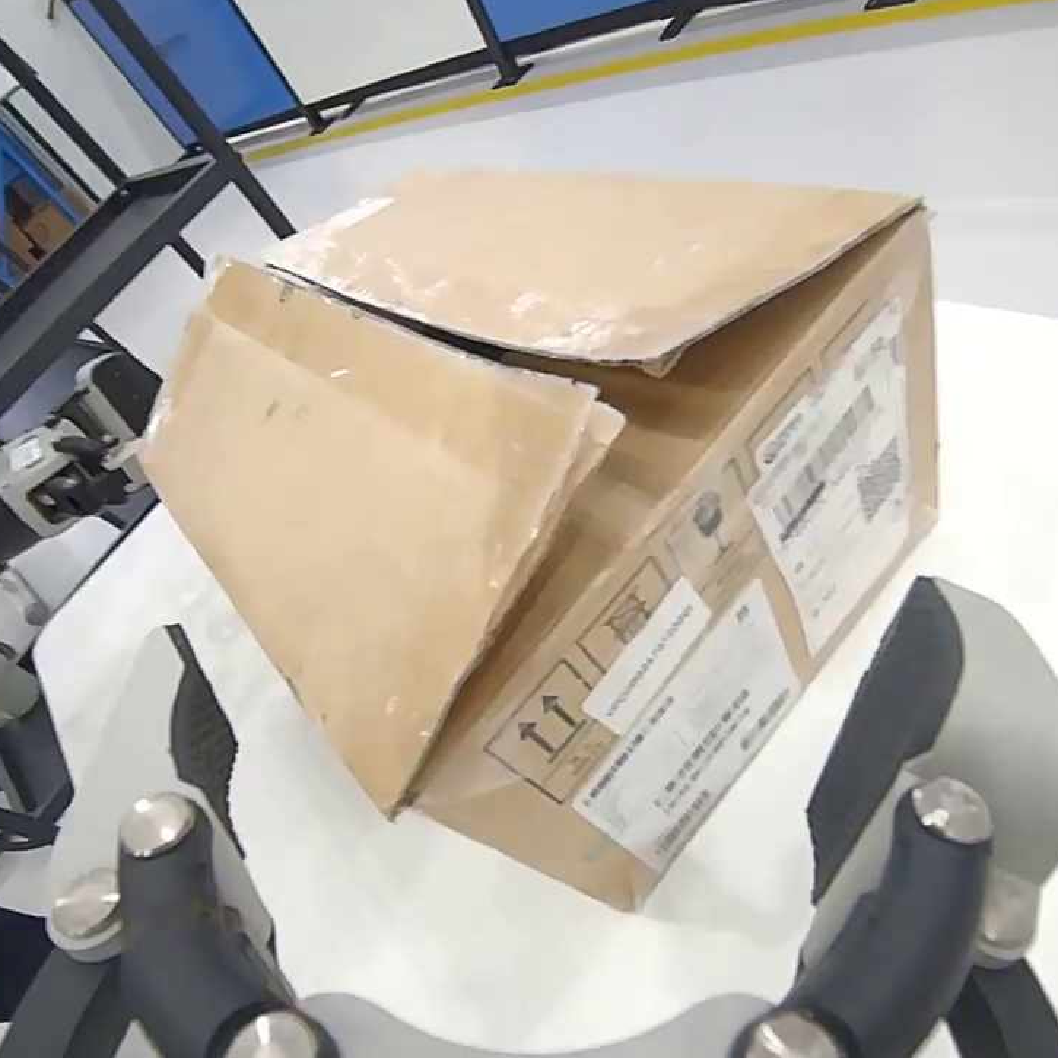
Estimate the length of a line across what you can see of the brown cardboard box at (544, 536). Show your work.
Physical size ≈ 32.0 cm
Edges: (175, 516), (899, 557)
Size in the image = √((899 − 175)² + (557 − 516)²) = 725 px
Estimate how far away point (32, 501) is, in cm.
39.1
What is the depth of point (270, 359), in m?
0.30
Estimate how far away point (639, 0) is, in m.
2.27
